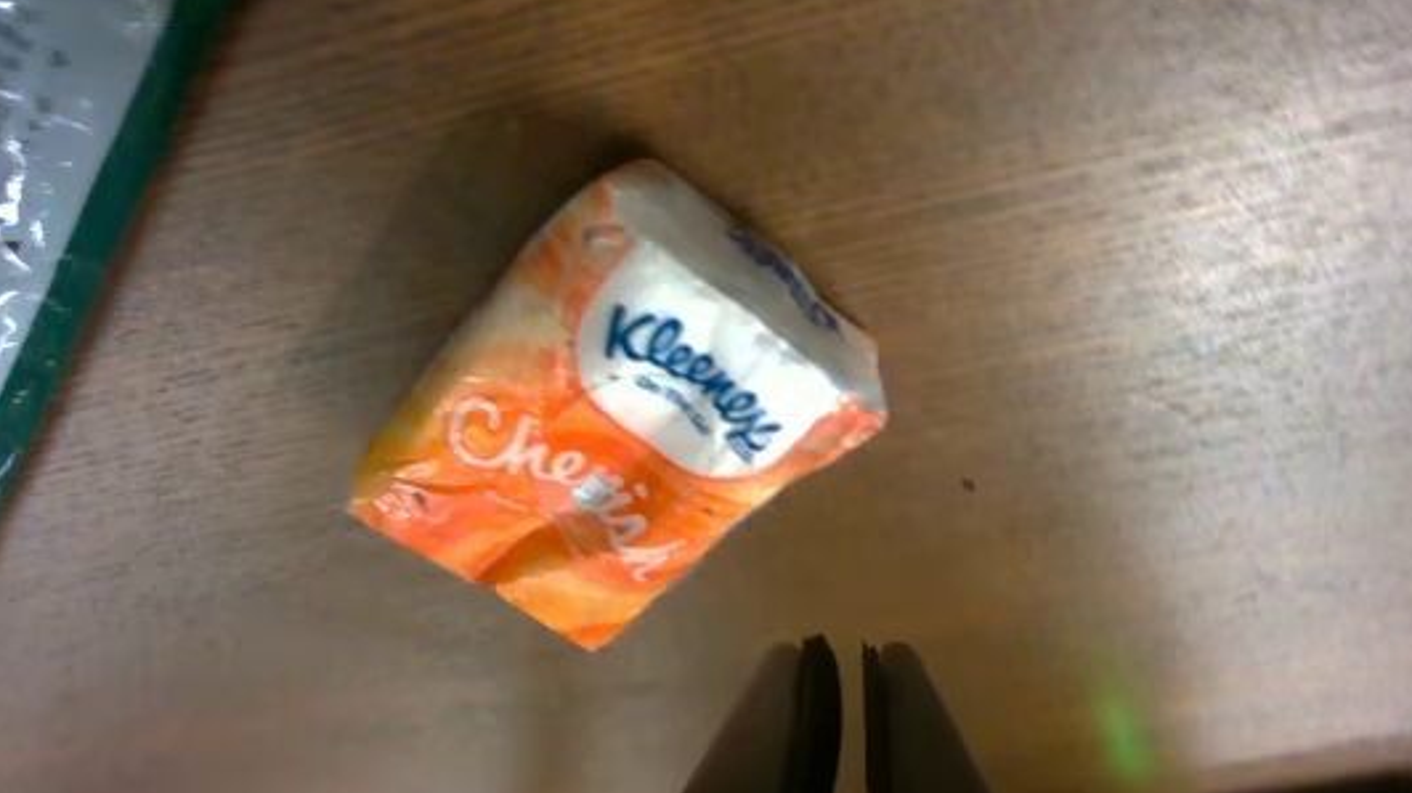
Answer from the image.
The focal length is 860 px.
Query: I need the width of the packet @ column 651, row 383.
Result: Roughly 1.9 inches.
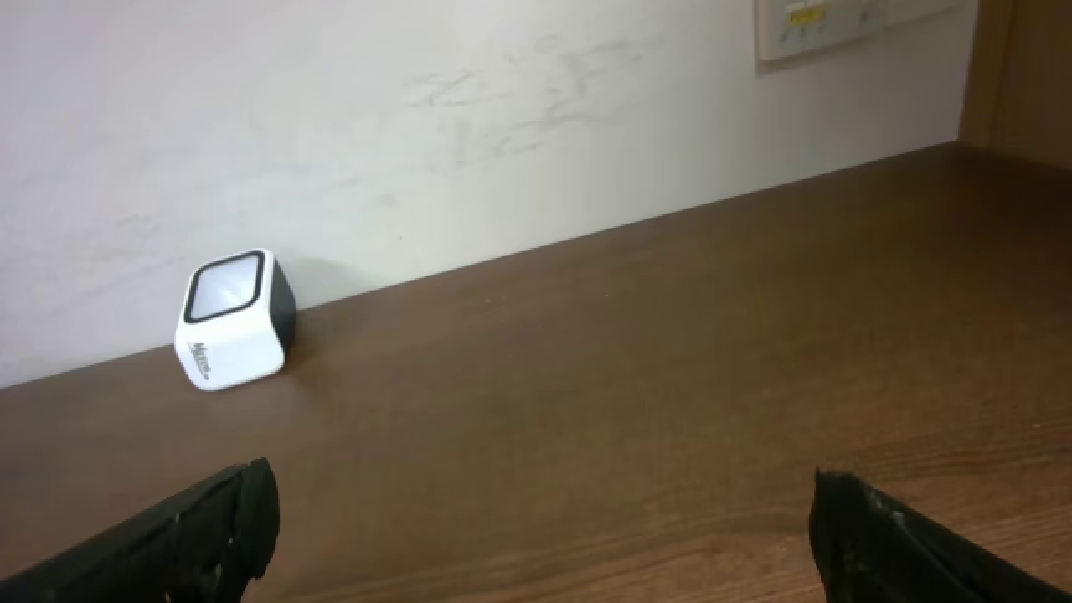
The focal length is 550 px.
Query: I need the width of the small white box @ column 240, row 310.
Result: Roughly 4.5 inches.
